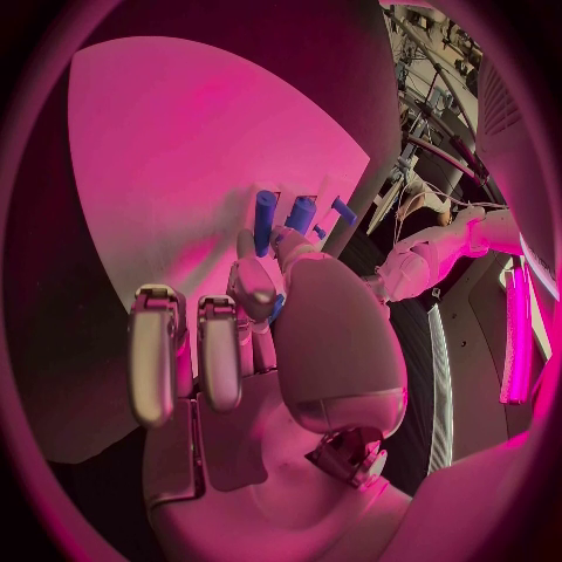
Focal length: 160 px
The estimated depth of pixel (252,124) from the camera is 0.081 meters.
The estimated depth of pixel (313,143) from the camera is 0.128 meters.
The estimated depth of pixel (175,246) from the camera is 0.095 meters.
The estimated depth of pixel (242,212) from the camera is 0.125 meters.
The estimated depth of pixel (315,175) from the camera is 0.164 meters.
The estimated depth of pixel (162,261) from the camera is 0.093 meters.
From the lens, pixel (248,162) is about 0.098 meters away.
